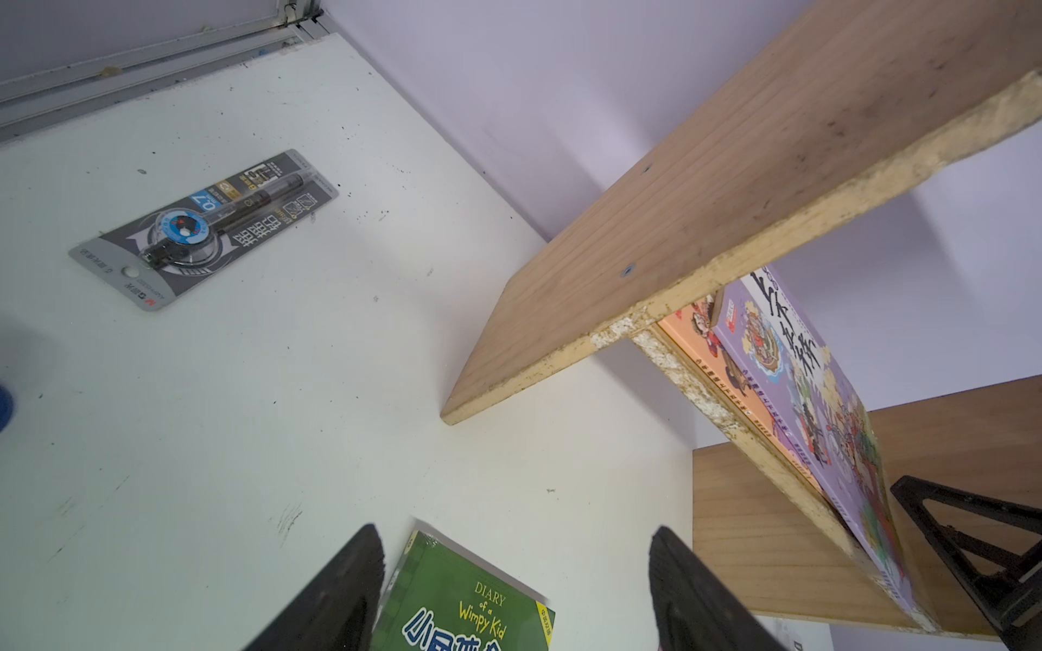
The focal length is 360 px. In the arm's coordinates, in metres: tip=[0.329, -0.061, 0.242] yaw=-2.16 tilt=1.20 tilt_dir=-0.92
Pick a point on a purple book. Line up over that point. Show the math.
Purple book: pixel (776, 346)
Where the gripper would land: (297, 580)
Error right in the picture ≈ 0.223 m
Error up in the picture ≈ 0.132 m
Picture right, in the arm's axes = (cos(yaw), sin(yaw)) = (cos(-2.16), sin(-2.16)) = (-0.556, -0.831)
Picture up, in the arm's axes = (-sin(yaw), cos(yaw)) = (0.831, -0.556)
Move = error right * picture right + error up * picture up = 0.223 * (-0.556, -0.831) + 0.132 * (0.831, -0.556) = (-0.014, -0.259) m
Goal = tip + move = (0.329, -0.061) + (-0.014, -0.259) = (0.315, -0.320) m
Distance to move = sqrt((-0.014)^2 + (-0.259)^2) = 0.259 m
Lined up to begin with (within 0.02 m)? 0.259 >= 0.02, so no
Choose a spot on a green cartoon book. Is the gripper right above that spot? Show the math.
Green cartoon book: pixel (450, 606)
Where the gripper would land: (297, 580)
Error right in the picture ≈ 0.107 m
Error up in the picture ≈ -0.014 m
Picture right, in the arm's axes = (cos(yaw), sin(yaw)) = (cos(-2.16), sin(-2.16)) = (-0.556, -0.831)
Picture up, in the arm's axes = (-sin(yaw), cos(yaw)) = (0.831, -0.556)
Move = error right * picture right + error up * picture up = 0.107 * (-0.556, -0.831) + (-0.014) * (0.831, -0.556) = (-0.071, -0.081) m
Goal = tip + move = (0.329, -0.061) + (-0.071, -0.081) = (0.258, -0.142) m
Distance to move = sqrt((-0.071)^2 + (-0.081)^2) = 0.108 m
Lined up (within 0.02 m)? 0.108 >= 0.02, so no
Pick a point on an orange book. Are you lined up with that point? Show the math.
Orange book: pixel (689, 324)
Where the gripper would land: (297, 580)
Error right in the picture ≈ 0.110 m
Error up in the picture ≈ 0.106 m
Picture right, in the arm's axes = (cos(yaw), sin(yaw)) = (cos(-2.16), sin(-2.16)) = (-0.556, -0.831)
Picture up, in the arm's axes = (-sin(yaw), cos(yaw)) = (0.831, -0.556)
Move = error right * picture right + error up * picture up = 0.110 * (-0.556, -0.831) + 0.106 * (0.831, -0.556) = (0.027, -0.150) m
Goal = tip + move = (0.329, -0.061) + (0.027, -0.150) = (0.356, -0.211) m
Distance to move = sqrt(0.027^2 + (-0.150)^2) = 0.152 m
Lined up (within 0.02 m)? 0.152 >= 0.02, so no
